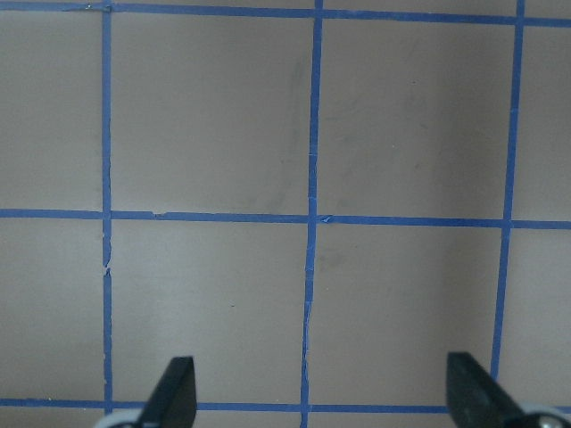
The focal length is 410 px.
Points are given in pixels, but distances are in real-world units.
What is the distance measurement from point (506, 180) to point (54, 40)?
55.4 cm

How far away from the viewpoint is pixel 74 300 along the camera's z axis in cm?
49.6

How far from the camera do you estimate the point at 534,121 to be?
0.493 m

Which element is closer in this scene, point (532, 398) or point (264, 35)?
point (264, 35)

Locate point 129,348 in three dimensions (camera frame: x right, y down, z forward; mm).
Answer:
(-191, 161, 503)

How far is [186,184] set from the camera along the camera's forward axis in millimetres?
489

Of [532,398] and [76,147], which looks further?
[532,398]

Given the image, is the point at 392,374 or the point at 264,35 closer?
the point at 264,35

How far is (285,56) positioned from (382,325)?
1.122ft

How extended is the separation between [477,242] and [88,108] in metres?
0.488

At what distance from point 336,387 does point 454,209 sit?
10.35 inches

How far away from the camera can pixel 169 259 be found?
496mm

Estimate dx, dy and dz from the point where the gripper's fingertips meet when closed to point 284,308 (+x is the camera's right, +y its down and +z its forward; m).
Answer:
(-0.015, 0.056, 0.345)

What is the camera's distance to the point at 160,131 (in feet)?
1.586

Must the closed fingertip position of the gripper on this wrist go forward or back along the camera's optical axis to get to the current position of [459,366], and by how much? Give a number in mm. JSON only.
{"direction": "back", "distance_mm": 26}

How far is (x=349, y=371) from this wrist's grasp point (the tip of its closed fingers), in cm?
38.4

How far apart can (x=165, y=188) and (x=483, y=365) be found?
448mm

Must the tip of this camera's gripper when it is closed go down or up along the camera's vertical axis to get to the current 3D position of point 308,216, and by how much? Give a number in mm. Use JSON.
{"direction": "up", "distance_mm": 57}

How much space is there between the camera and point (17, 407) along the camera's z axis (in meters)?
0.505

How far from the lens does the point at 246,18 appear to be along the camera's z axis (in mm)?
475

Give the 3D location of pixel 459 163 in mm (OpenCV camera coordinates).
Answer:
(206, -62, 496)

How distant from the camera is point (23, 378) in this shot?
0.502 m

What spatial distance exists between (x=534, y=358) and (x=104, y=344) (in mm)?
533

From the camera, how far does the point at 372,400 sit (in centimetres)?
51.8

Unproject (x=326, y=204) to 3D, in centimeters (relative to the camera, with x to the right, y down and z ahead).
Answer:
(4.7, -1.3, 49.6)
